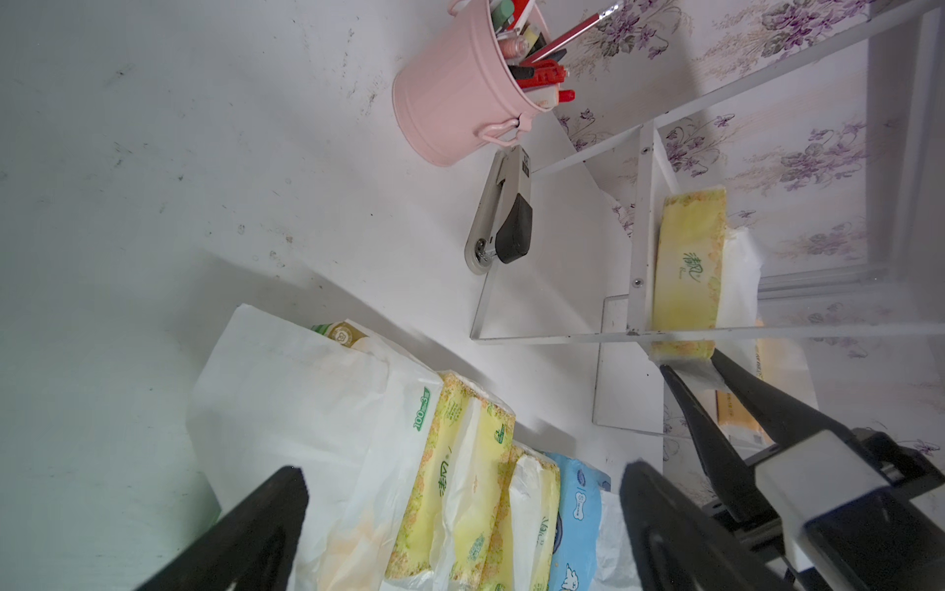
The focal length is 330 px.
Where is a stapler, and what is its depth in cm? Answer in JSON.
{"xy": [500, 235], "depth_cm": 32.2}
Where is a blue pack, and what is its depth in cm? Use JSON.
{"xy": [585, 481], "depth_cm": 34.8}
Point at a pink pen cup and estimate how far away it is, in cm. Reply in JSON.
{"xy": [460, 101], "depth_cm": 25.8}
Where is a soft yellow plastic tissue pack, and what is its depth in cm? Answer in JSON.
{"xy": [687, 284], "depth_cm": 22.4}
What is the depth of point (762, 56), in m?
0.439
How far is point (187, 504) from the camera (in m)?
0.173
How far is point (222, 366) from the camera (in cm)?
15.7
